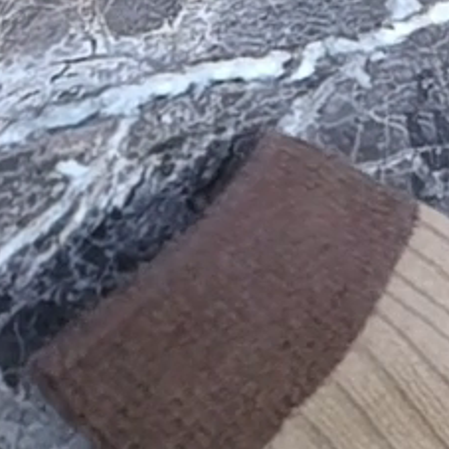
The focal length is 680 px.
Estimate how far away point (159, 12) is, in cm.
12.5
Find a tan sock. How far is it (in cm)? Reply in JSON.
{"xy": [386, 446], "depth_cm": 10.1}
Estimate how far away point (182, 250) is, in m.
0.103
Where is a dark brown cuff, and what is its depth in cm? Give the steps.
Location: (192, 362)
Opposite edges: (174, 244), (313, 390)
Size in pixels = sqrt((313 - 174)**2 + (390 - 244)**2) = 202 px
Actual size ~ 3.0 cm
Distance = focal length * actual size / size in pixels = 680 * 3.0 / 202 = 10.1 cm
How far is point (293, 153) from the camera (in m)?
0.114
